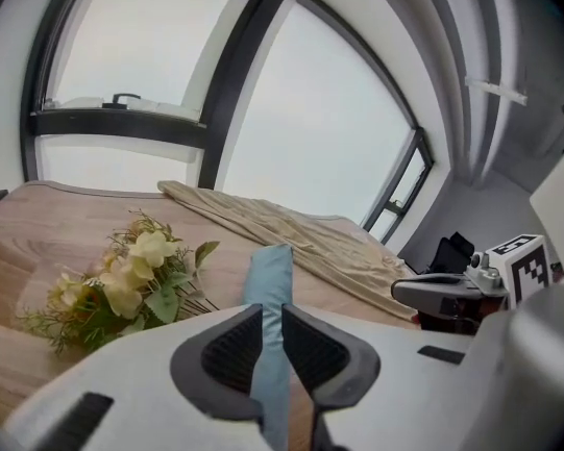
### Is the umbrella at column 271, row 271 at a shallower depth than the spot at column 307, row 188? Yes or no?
yes

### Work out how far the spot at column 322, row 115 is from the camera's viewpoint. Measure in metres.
approximately 0.803 metres

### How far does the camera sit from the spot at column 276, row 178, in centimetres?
approximately 91.9 centimetres

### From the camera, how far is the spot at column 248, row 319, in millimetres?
approximately 82 millimetres

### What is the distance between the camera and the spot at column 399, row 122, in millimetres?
approximately 1120 millimetres

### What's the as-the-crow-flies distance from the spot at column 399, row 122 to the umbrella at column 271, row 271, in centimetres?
approximately 175.4 centimetres

